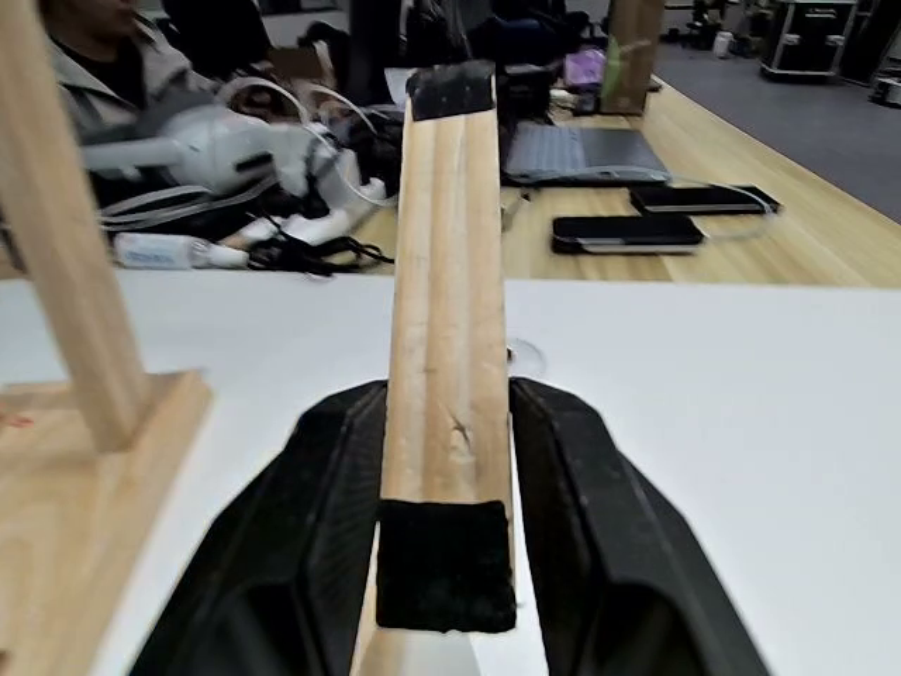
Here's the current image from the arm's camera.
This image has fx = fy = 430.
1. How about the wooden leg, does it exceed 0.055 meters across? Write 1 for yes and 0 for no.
0
